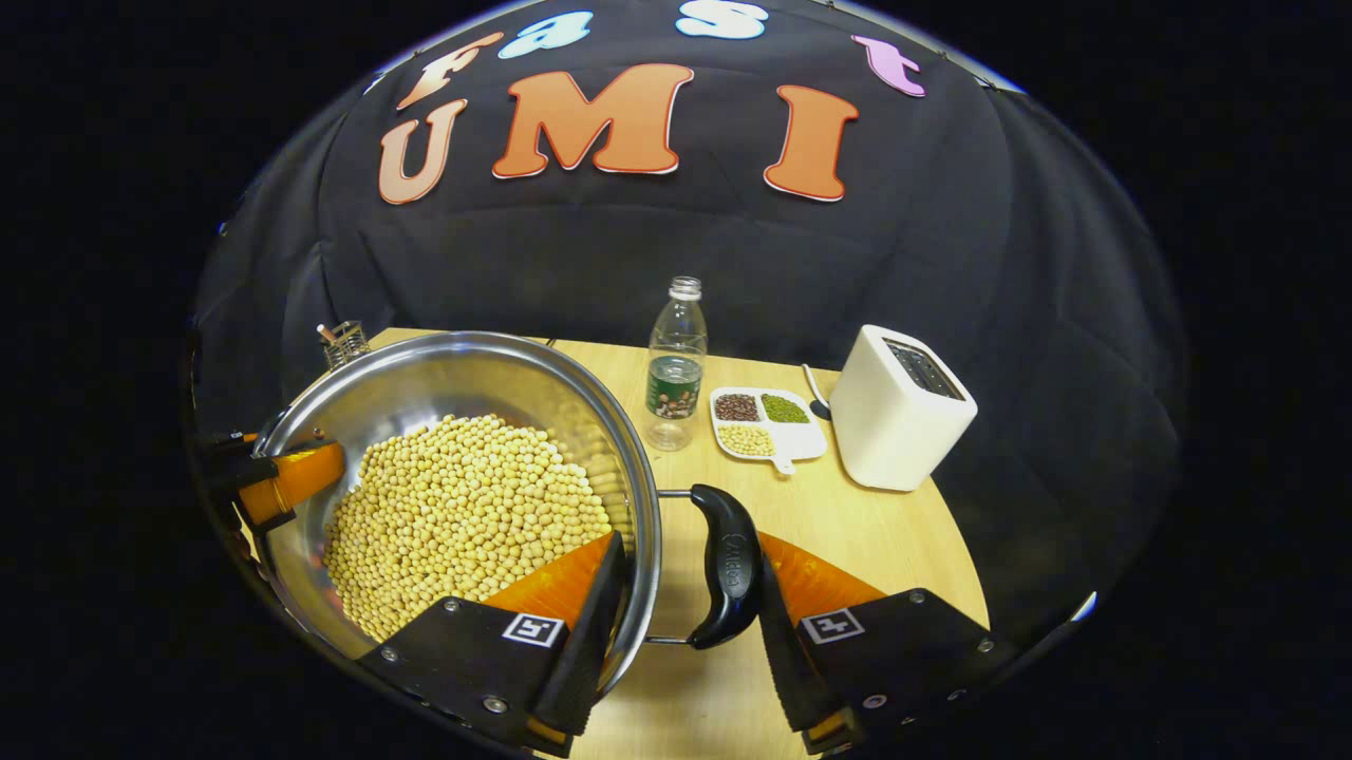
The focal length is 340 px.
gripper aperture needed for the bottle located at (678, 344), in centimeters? Approx. 5.6 centimeters.
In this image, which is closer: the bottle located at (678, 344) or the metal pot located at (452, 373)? The metal pot.
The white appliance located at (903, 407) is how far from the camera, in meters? Approx. 0.300 meters.
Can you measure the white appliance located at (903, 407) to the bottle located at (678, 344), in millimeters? Approx. 250 millimeters.
